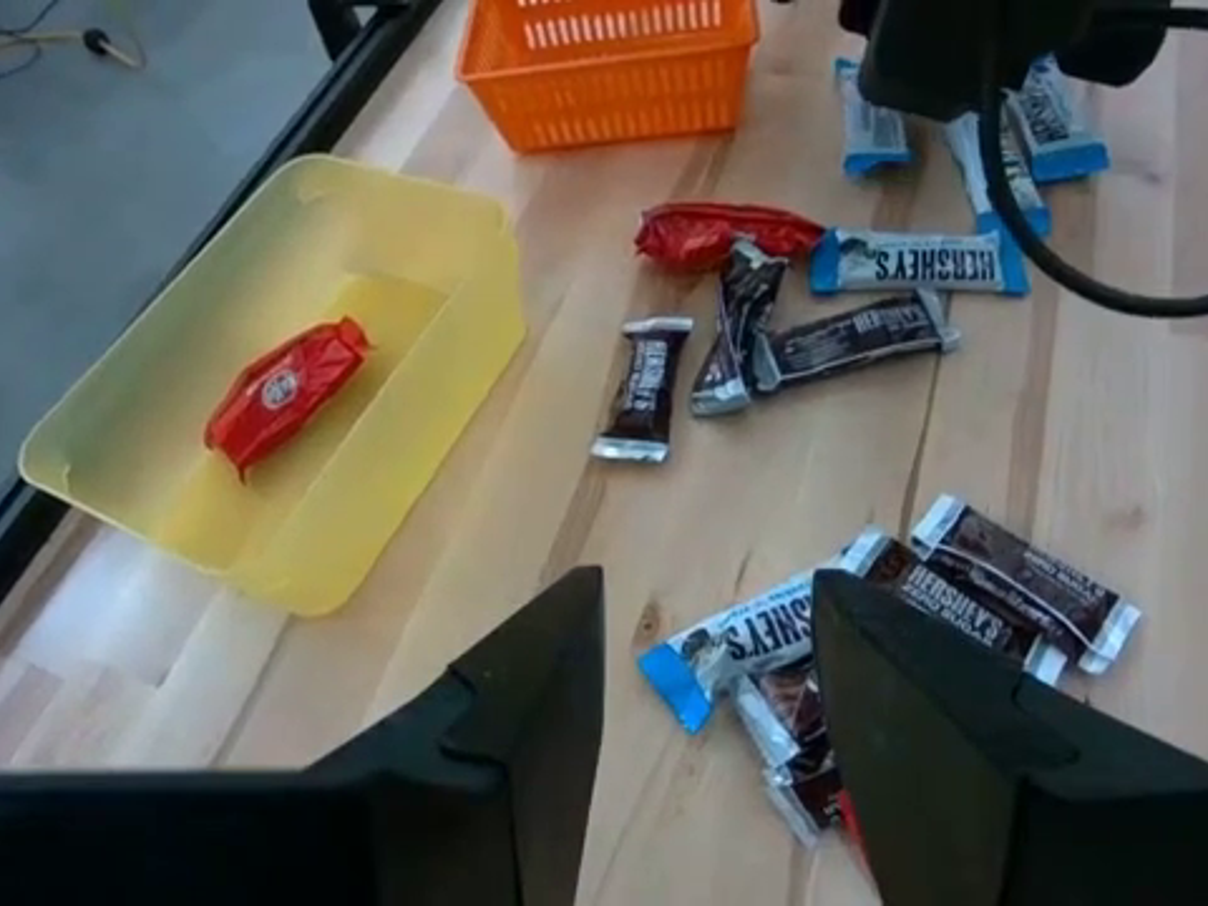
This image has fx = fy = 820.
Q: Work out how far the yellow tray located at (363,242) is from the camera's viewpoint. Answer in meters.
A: 0.403 m.
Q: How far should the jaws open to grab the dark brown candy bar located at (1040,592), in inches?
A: Somewhere near 1.1 in.
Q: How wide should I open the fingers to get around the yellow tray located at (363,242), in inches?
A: Roughly 5.5 in.
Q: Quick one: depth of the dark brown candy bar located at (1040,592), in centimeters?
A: Its depth is about 27.8 cm.
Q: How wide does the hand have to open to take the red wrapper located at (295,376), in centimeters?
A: The red wrapper located at (295,376): about 3.5 cm.
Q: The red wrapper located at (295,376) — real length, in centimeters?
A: It's about 8.3 cm long.
